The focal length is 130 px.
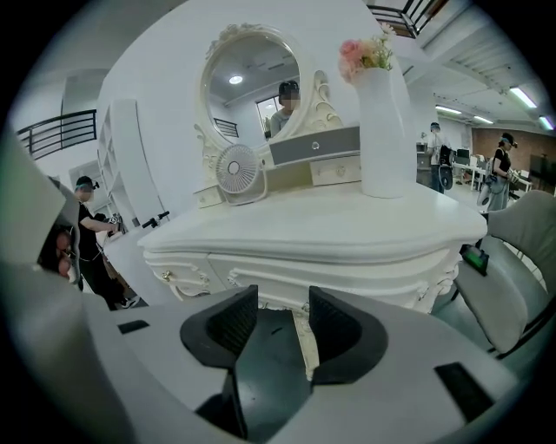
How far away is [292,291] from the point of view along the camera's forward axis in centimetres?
18.8

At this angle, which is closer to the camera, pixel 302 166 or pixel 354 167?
pixel 354 167

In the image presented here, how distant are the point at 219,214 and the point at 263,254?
26.4cm

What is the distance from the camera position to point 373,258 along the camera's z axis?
4.82 inches

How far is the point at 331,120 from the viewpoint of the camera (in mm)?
382

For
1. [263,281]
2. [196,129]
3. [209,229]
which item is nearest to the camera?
[263,281]

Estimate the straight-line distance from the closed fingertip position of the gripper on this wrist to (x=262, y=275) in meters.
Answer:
0.10

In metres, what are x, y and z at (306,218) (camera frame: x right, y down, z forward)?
(0.045, -0.008, 0.216)

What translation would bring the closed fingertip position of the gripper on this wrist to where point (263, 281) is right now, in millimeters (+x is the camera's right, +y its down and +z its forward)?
(-19, 43, 97)

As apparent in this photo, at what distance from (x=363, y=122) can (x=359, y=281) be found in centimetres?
27.7

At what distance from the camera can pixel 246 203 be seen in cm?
40.4

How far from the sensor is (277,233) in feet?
0.62

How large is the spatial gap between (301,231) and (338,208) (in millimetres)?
94

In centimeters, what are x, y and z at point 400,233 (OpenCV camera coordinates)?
(14.1, 1.3, 12.1)

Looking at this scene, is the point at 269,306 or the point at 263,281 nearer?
the point at 263,281

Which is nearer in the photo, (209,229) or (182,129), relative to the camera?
(209,229)

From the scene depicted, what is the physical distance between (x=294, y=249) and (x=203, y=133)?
0.71 meters

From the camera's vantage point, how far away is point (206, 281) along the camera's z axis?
0.28 meters

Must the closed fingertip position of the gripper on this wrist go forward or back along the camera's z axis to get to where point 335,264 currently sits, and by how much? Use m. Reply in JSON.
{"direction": "forward", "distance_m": 0.040}

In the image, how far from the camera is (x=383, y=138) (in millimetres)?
171

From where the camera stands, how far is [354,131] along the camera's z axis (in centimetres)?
25.7

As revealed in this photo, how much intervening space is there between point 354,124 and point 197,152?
0.73 m

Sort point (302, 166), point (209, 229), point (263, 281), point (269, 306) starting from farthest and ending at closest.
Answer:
point (302, 166) > point (209, 229) > point (269, 306) > point (263, 281)

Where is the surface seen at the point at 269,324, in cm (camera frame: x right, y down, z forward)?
(-6.4, 68.4, 74.8)

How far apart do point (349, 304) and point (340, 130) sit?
0.36 metres

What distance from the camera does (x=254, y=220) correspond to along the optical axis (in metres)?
0.26

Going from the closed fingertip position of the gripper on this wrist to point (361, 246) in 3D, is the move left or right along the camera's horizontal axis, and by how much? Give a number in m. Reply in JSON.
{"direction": "right", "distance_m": 0.094}
